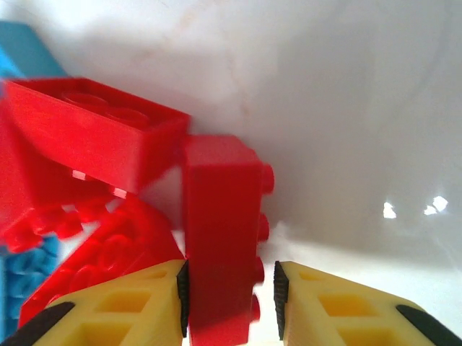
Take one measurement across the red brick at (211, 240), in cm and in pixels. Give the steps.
Actual size ≈ 2.0 cm
Edge pixels: (185, 240), (258, 240)
Apparent size = 258 - 185 = 73 px
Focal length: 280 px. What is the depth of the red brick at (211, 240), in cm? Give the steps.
Depth = focal length × actual size / apparent size = 280 × 2.0 / 73 = 7.7 cm
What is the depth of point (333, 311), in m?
0.070
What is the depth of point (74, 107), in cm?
7.8
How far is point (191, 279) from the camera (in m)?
0.080
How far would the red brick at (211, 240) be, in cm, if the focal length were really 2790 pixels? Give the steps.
Depth = focal length × actual size / apparent size = 2790 × 2.0 / 73 = 76.4 cm
